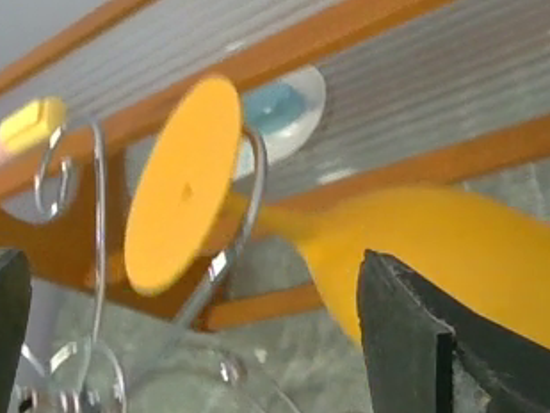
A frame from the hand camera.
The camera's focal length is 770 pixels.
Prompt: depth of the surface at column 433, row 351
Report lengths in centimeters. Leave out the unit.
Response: 9.8

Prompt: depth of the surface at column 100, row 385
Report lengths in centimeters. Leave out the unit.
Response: 28.2

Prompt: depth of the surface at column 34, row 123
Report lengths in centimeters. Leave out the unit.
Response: 41.9

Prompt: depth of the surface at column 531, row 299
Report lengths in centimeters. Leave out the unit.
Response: 30.9

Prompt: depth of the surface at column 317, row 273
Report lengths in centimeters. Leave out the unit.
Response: 28.7

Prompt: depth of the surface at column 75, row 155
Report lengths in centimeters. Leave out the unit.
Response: 39.7

